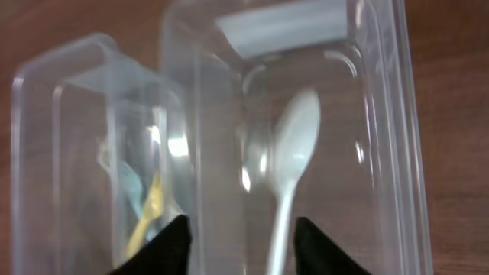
Prompt: Which would be the incorrect pick if the instruction was 'take the one on the left in this view', the white spoon at pixel 298,127 or the yellow spoon at pixel 153,205?
Response: the white spoon

Prompt: To put a marker next to the yellow spoon at pixel 153,205 on the side farthest from the white spoon at pixel 298,127, should it go on the right or left of the yellow spoon at pixel 153,205 in the photo?
Response: left

